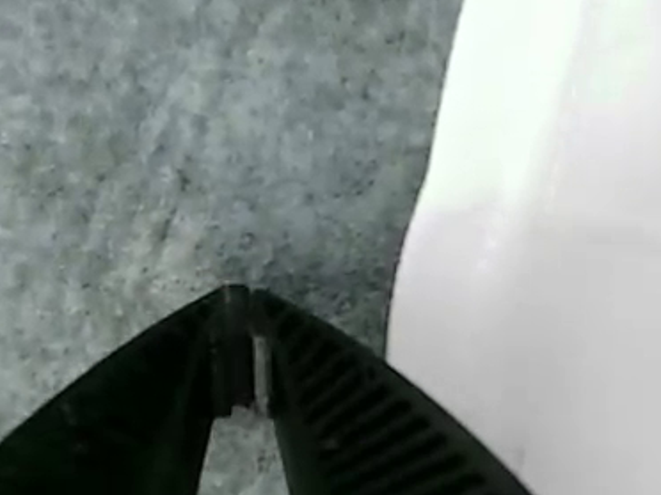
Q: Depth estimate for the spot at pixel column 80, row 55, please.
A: approximately 113 millimeters
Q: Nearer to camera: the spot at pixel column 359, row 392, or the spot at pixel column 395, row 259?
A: the spot at pixel column 359, row 392
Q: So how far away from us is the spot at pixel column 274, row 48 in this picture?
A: approximately 113 millimeters
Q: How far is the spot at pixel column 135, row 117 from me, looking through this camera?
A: approximately 116 millimeters
